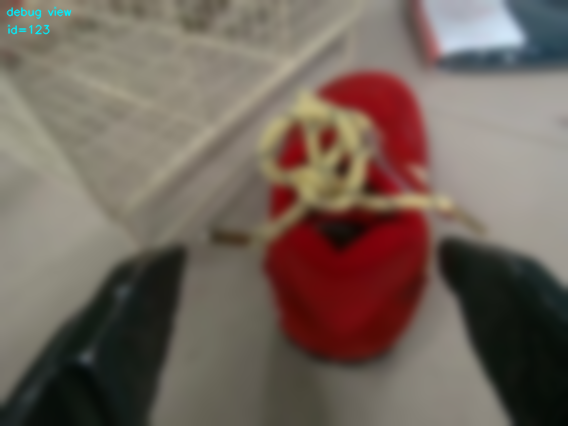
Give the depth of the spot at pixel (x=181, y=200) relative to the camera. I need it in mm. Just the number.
180
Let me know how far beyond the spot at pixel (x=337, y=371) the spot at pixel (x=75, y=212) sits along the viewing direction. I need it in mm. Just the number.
59
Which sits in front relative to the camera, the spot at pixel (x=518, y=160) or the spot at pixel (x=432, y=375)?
spot at pixel (x=432, y=375)
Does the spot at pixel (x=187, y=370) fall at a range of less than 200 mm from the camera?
Yes.
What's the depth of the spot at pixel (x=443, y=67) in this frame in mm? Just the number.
230
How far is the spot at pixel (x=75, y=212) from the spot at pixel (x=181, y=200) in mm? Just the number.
55
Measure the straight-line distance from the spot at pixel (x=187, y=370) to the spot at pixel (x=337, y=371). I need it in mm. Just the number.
54
